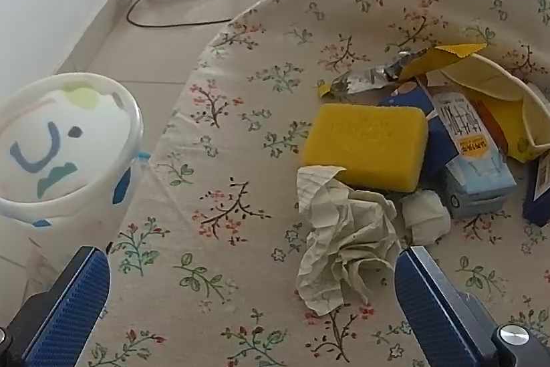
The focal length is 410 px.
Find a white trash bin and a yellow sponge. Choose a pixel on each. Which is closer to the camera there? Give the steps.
White trash bin: pixel (57, 158), depth ≈ 48.8 cm
Yellow sponge: pixel (379, 144), depth ≈ 28.1 cm
Comparison: 28.1 < 48.8
Closer: yellow sponge
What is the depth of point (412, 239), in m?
0.277
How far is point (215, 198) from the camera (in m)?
0.306
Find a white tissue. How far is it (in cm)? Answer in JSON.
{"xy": [353, 237], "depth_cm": 24.3}
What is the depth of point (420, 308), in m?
0.089
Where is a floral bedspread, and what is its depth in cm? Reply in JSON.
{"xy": [205, 361], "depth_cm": 22.3}
